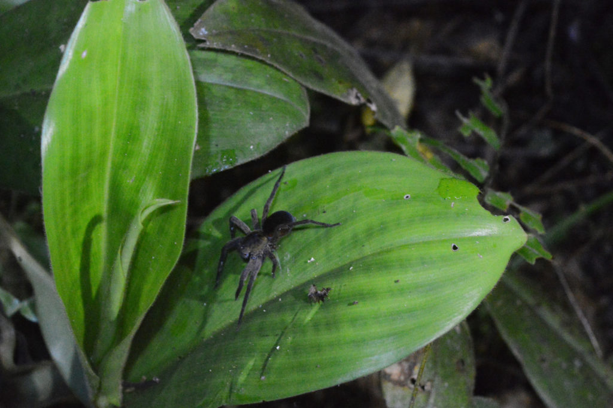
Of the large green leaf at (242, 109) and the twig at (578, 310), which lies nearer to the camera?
The large green leaf
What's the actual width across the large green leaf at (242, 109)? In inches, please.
2 in
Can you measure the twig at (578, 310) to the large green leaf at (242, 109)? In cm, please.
17 cm
